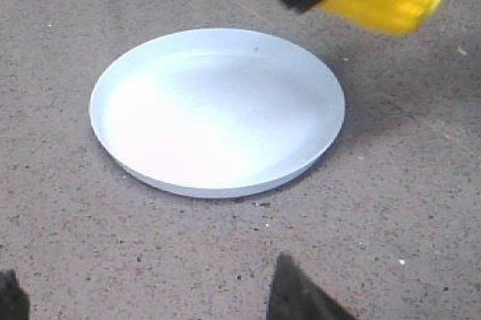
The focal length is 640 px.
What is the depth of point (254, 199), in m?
0.422
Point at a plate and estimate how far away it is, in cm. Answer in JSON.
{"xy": [211, 113], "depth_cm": 48.2}
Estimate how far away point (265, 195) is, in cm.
42.4
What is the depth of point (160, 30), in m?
0.575
